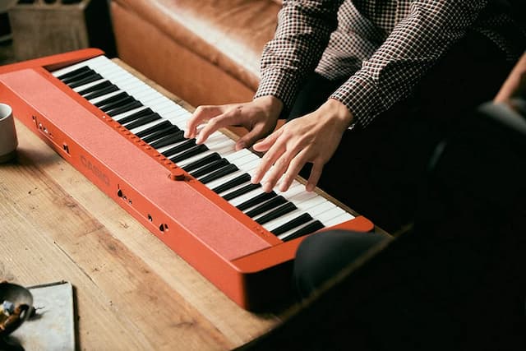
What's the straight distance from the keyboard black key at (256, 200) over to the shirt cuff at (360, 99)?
0.29 m

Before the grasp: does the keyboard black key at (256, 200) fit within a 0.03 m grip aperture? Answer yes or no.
yes

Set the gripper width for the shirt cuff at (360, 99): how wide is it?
0.08 m

